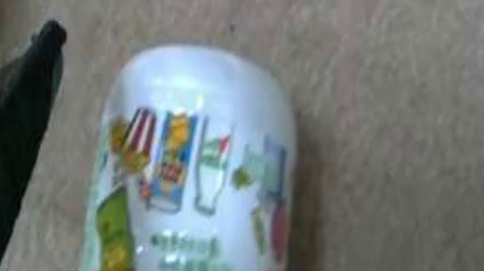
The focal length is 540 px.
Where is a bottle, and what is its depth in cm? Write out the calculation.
Position in the image: (187, 220)
Opposite edges: (87, 223), (288, 237)
Span in the image = sqrt((288 - 87)^2 + (237 - 223)^2) = 201 px
True span: about 4.7 cm
Depth = focal length * true span / span in the image = 540 * 4.7 / 201 = 12.6 cm
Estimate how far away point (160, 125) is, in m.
0.123
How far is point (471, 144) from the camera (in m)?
0.168
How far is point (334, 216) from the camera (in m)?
0.165
